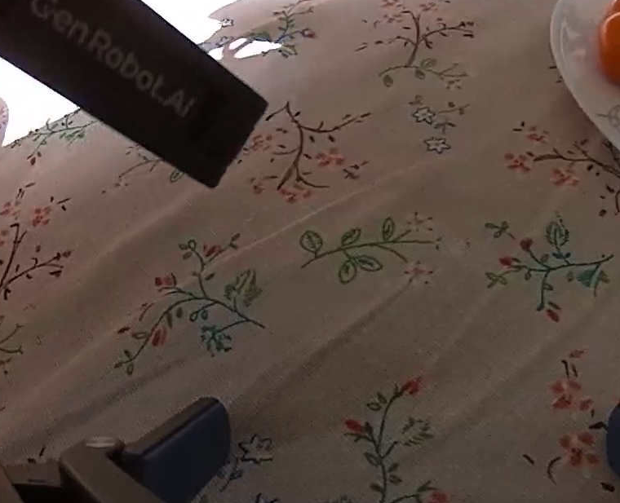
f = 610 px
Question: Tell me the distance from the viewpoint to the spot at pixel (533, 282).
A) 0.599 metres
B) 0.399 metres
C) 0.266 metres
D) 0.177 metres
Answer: D

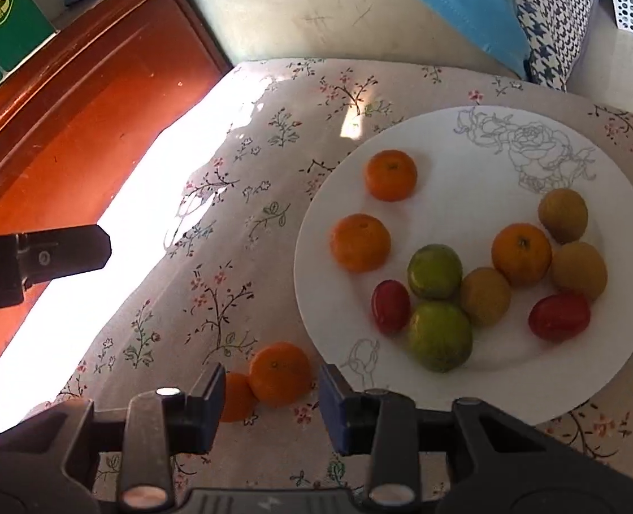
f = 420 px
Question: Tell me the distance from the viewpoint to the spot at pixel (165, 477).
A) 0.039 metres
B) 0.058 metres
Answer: B

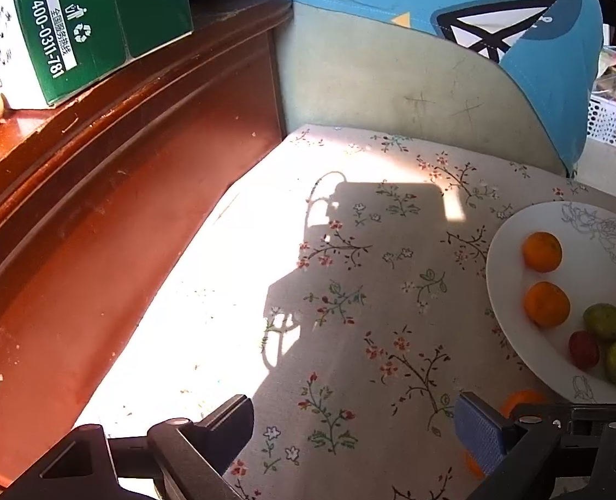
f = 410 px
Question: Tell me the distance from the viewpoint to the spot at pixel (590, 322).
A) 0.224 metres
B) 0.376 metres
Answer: A

